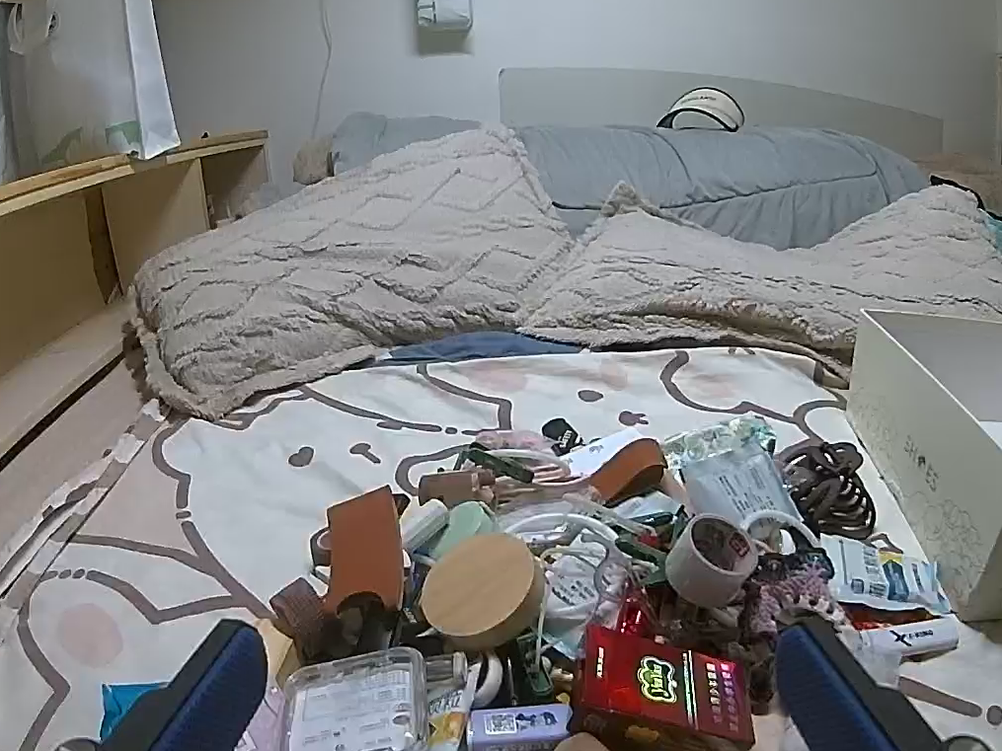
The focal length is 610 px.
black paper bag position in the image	not in view
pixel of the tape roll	<712, 559>
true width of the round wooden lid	68 millimeters
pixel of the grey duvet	<721, 169>
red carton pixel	<666, 688>
